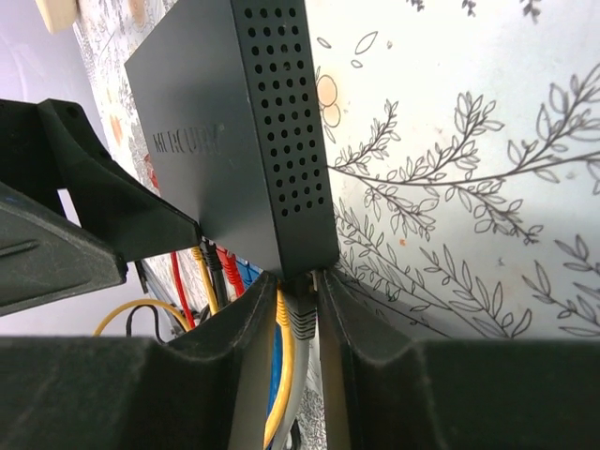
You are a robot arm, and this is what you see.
* **depth to the switch at <244, 141> (metres):** 0.121
* **camera depth of the grey plug at <304, 317> (metres):** 0.150
* **estimated depth of the surface at <563, 49> (metres):** 0.064
* **the surface at <237, 251> depth (metres):** 0.159
* **which farther the surface at <345, 297> or the surface at <253, 412>:** surface at <345, 297>
* **depth to the surface at <544, 57> (metres):** 0.066
* **more distant: the surface at <171, 186> or the surface at <468, 195>:** surface at <171, 186>
* **the grey plug at <304, 317> ↔ the switch at <244, 141> distance (metres):** 0.074
